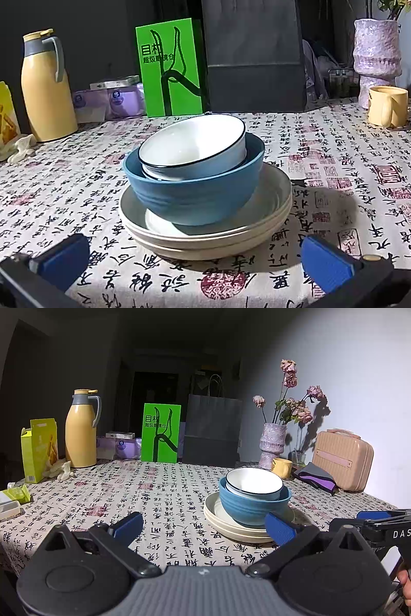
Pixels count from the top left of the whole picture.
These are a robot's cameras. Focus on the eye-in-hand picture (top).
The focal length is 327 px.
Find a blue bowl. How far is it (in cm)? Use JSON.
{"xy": [196, 194], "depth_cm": 29.0}
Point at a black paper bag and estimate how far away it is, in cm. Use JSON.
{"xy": [253, 55], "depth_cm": 81.7}
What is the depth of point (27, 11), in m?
2.98
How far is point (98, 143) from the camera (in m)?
0.78
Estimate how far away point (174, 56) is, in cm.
89.0
